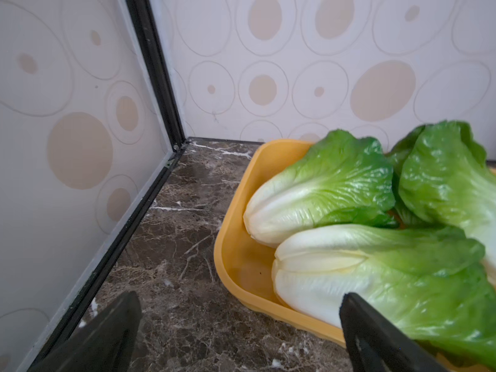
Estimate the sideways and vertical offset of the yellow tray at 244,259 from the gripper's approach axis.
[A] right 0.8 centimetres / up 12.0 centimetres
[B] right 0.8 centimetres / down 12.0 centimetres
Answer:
[B] right 0.8 centimetres / down 12.0 centimetres
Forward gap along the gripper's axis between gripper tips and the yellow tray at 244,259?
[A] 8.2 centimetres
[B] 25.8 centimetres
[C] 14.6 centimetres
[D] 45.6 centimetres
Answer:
[C] 14.6 centimetres
